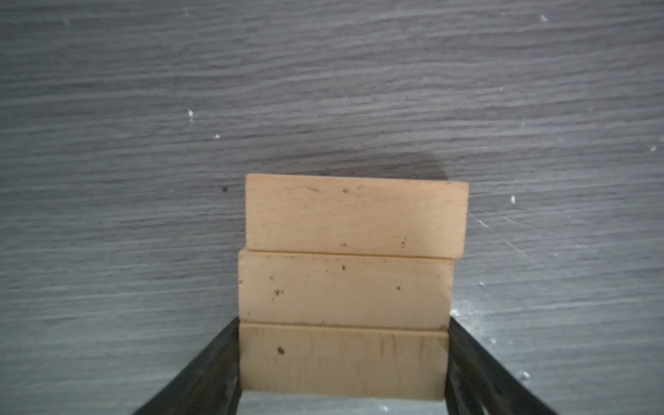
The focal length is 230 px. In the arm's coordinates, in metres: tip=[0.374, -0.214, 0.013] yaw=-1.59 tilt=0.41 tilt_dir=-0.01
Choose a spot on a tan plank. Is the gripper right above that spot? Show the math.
Tan plank: at (296, 288)
Spot straight below the gripper: (336, 334)
Error right in the picture ≈ -0.013 m
Error up in the picture ≈ 0.025 m
Picture right, in the arm's axes = (cos(yaw), sin(yaw)) = (cos(-1.59), sin(-1.59)) = (-0.019, -1.000)
Picture up, in the arm's axes = (-sin(yaw), cos(yaw)) = (1.000, -0.019)
Move = error right · picture right + error up · picture up = -0.013 · (-0.019, -1.000) + 0.025 · (1.000, -0.019) = (0.025, 0.013) m
Goal = tip + move = (0.374, -0.214) + (0.025, 0.013) = (0.399, -0.201) m
Length of the move = √(0.025² + 0.013²) = 0.028 m
Lined up (within 0.02 m)? 0.028 ≥ 0.02, so no
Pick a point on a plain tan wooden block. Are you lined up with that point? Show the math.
Plain tan wooden block: at (307, 213)
Spot straight below the gripper: (336, 334)
Error right in the picture ≈ -0.010 m
Error up in the picture ≈ 0.048 m
Picture right, in the arm's axes = (cos(yaw), sin(yaw)) = (cos(-1.59), sin(-1.59)) = (-0.019, -1.000)
Picture up, in the arm's axes = (-sin(yaw), cos(yaw)) = (1.000, -0.019)
Move = error right · picture right + error up · picture up = -0.010 · (-0.019, -1.000) + 0.048 · (1.000, -0.019) = (0.048, 0.009) m
Goal = tip + move = (0.374, -0.214) + (0.048, 0.009) = (0.422, -0.205) m
Length of the move = √(0.048² + 0.009²) = 0.049 m
Lined up (within 0.02 m)? 0.049 ≥ 0.02, so no
